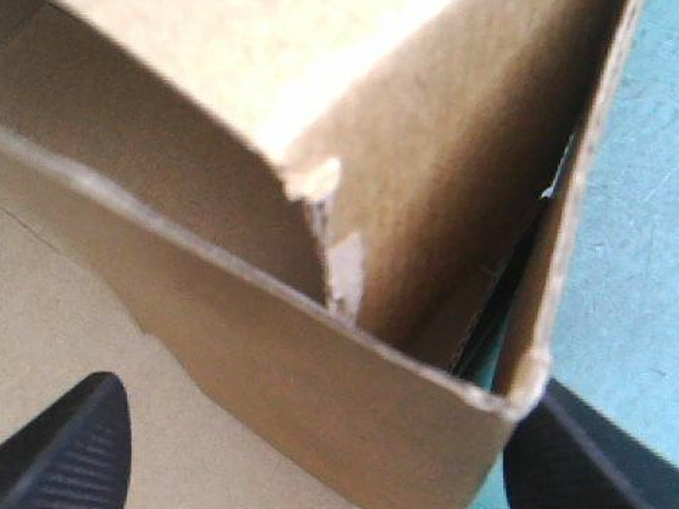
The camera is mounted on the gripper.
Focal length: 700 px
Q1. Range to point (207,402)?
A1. 27.2 cm

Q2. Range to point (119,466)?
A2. 11.5 cm

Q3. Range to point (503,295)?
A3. 27.2 cm

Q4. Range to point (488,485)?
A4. 25.4 cm

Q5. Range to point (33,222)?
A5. 31.0 cm

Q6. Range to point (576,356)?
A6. 26.4 cm

